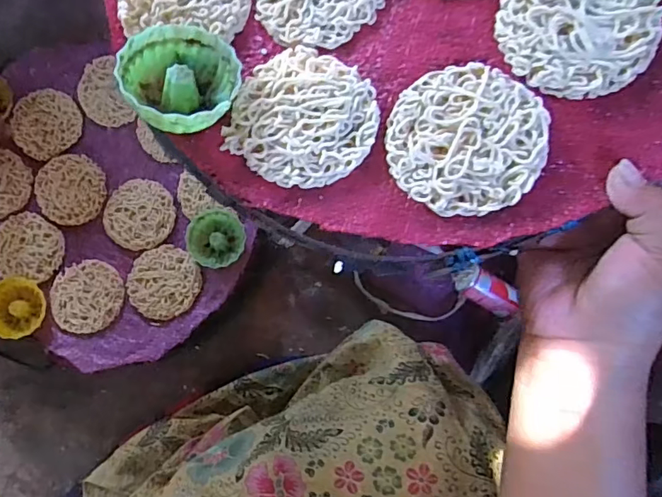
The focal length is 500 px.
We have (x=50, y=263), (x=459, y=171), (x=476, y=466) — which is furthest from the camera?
(x=50, y=263)

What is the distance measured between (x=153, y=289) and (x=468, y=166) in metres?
0.361

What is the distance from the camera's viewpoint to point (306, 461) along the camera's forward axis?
37.7 centimetres

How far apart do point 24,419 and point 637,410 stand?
1.839 ft

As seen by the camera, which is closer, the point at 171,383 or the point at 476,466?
the point at 476,466

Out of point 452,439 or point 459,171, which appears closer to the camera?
point 459,171

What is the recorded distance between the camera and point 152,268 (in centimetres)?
50.5

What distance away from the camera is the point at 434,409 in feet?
1.254

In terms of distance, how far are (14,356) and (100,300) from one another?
0.435ft

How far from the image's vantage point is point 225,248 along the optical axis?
1.714ft

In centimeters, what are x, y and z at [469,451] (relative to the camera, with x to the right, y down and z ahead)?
(9.6, 14.6, 36.7)

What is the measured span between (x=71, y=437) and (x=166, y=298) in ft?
0.656

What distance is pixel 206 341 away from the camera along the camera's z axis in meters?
0.544

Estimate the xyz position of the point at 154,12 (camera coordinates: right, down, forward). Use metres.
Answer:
(-0.099, -0.131, 0.269)

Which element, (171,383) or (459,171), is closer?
(459,171)

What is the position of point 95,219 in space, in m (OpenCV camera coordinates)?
(-0.260, -0.032, 0.514)

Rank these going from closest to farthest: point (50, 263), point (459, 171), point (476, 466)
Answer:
point (459, 171), point (476, 466), point (50, 263)

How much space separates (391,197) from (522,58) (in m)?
0.095

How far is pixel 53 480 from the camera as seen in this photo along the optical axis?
1.638 ft

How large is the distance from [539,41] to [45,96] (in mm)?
488

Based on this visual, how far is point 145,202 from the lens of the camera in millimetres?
518

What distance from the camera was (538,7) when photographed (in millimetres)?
276

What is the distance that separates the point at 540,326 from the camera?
274mm
